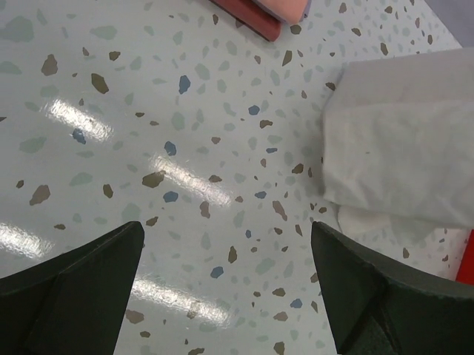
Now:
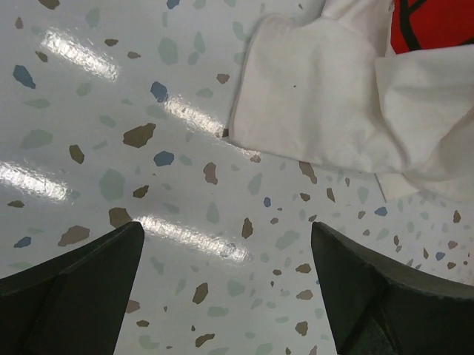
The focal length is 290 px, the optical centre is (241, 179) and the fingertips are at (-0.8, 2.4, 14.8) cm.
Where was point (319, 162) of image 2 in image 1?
[288, 203]
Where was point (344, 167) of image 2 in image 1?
[308, 208]
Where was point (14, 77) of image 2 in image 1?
[72, 136]
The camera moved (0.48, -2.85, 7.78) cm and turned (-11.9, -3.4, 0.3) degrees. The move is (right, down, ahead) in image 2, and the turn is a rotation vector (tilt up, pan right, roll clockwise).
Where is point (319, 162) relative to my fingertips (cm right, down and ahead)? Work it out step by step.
Same point in image 1: (288, 203)
Lens distortion: small
Without the rotation = (288, 203) rotated by (11.9, 3.4, -0.3) degrees = (306, 142)
Disparity in y = 142 - 162 = -20 px
Pixels from centre = 142 - 179 = -37 px
Depth = (focal length × move down - pixels from centre × move ahead) / disparity = (290 × (-2.85) - (-37) × 7.78) / (-20) = (-826.5 - (-287.86)) / (-20) = -538.64 / (-20) = 26.9 cm
Right of the camera = (x - centre x) × depth / focal length = (319 - 241) × 26.9 / 290 = 7.2 cm
Down from the camera = (y - centre y) × depth / focal length = (162 - 179) × 26.9 / 290 = -1.6 cm
From the fingertips = (right, down, depth) - fingertips = (7.2, -1.6, 26.9) - (-0.8, 2.4, 14.8) = (8.0, -4.0, 12.1) cm
Would the fingertips close on that exact spot? no
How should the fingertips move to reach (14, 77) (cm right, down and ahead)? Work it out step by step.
Same point in image 1: (72, 136)
Lens distortion: small
Without the rotation = (72, 136) rotated by (11.9, 3.4, -0.3) degrees = (86, 75)
Disparity in x = 86 - 14 = 72 px
Pixels from centre = 86 - 241 = -155 px
Depth = (focal length × move right - pixels from centre × move ahead) / disparity = (290 × 0.48 - (-155) × 7.78) / 72 = (139.2 - (-1205.9)) / 72 = 1345.1 / 72 = 18.7 cm
Right of the camera ≈ -14.9 cm
Down from the camera ≈ -6.8 cm
From the fingertips = (right, down, depth) - fingertips = (-14.9, -6.8, 18.7) - (-0.8, 2.4, 14.8) = (-14.1, -9.2, 3.9) cm
Would the fingertips close on that exact spot? no
